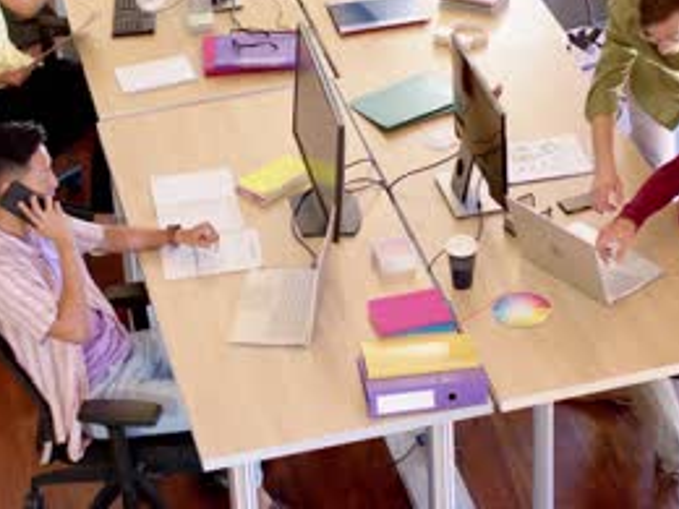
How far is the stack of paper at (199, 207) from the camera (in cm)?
486.3
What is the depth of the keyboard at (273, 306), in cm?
452.0
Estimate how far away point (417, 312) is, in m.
4.46
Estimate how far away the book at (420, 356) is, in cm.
430.9
